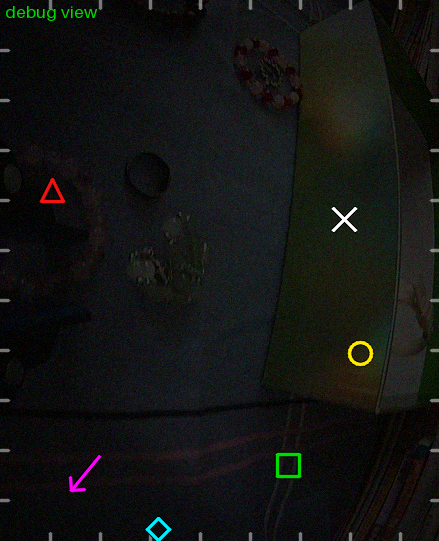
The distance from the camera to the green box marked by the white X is 6.8 inches.
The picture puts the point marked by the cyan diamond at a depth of 5.5 inches.
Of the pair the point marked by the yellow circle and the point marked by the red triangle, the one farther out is the point marked by the yellow circle.
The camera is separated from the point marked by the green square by 8.1 inches.
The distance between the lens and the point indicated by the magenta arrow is 4.5 inches.
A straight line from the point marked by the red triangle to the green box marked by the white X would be 5.5 inches long.
